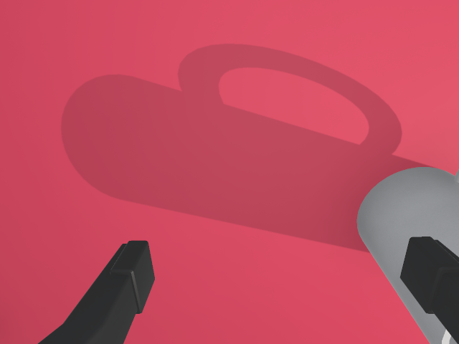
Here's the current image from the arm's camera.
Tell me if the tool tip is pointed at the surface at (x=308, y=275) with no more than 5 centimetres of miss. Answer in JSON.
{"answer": false}
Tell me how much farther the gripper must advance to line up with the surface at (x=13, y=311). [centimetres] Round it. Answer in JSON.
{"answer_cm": 11}
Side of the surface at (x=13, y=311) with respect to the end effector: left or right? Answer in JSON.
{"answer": "left"}
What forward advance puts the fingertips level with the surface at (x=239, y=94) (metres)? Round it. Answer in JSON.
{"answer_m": 0.11}
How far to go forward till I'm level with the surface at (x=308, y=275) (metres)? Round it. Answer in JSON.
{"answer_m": 0.11}
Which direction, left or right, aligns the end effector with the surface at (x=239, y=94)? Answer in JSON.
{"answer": "left"}
